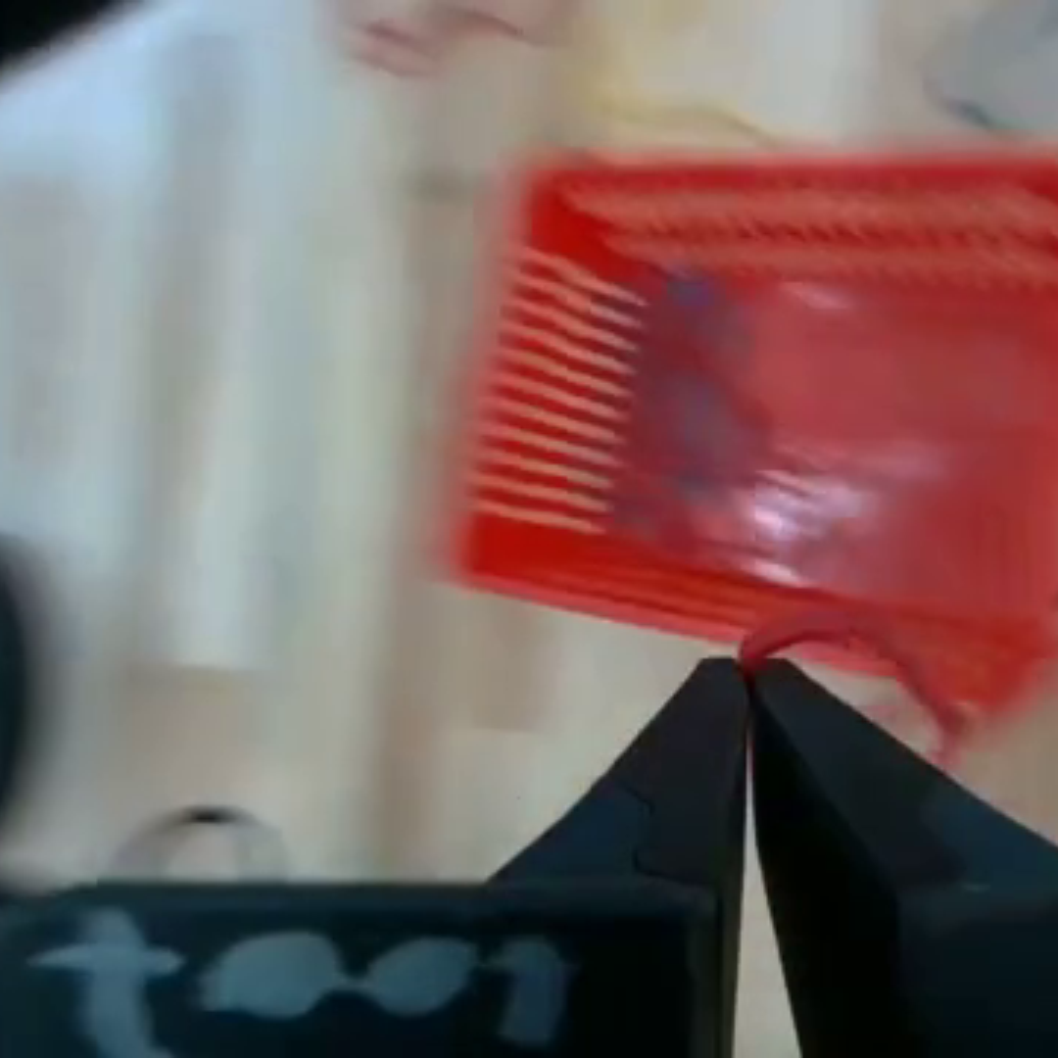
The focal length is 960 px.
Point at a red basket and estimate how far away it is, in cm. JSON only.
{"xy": [794, 368], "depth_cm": 27.7}
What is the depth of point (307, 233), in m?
0.371
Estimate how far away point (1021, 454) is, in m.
0.248
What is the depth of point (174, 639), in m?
0.383
